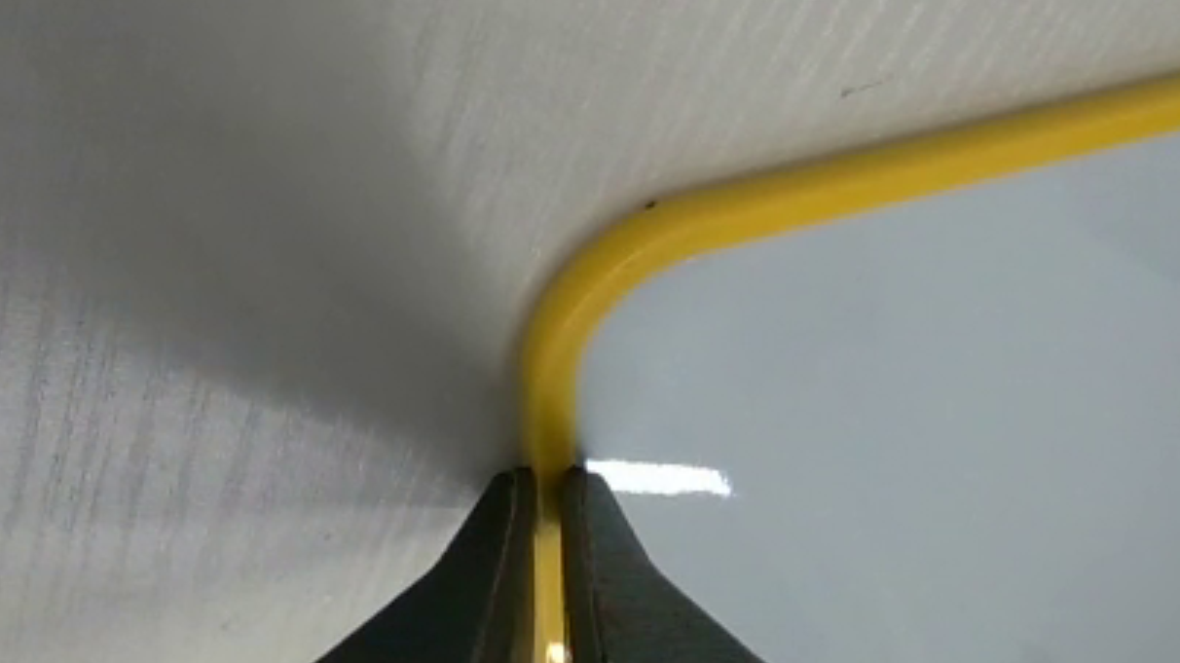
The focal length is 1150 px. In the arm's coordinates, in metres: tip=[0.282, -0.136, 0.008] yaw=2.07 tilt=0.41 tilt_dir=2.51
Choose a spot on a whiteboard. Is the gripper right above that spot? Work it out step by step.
Whiteboard: pixel (1029, 436)
Going straight down, the gripper lands at: (544, 491)
Gap right in the image ≈ 0.080 m
Gap up in the image ≈ -0.016 m (as if seen from straight overhead; perspective puts the point's pixel above the landing spot)
Image right, in the arm's axes = (cos(yaw), sin(yaw)) = (cos(2.07), sin(2.07)) = (-0.479, 0.878)
Image up, in the arm's axes = (-sin(yaw), cos(yaw)) = (-0.878, -0.479)
Move = gap right · image right + gap up · image up = 0.080 · (-0.479, 0.878) + (-0.016) · (-0.878, -0.479) = (-0.024, 0.078) m
Goal = tip + move = (0.282, -0.136) + (-0.024, 0.078) = (0.258, -0.058) m
Length of the move = √((-0.024)² + 0.078²) = 0.082 m
Lined up (within 0.02 m)? 0.082 ≥ 0.02, so no
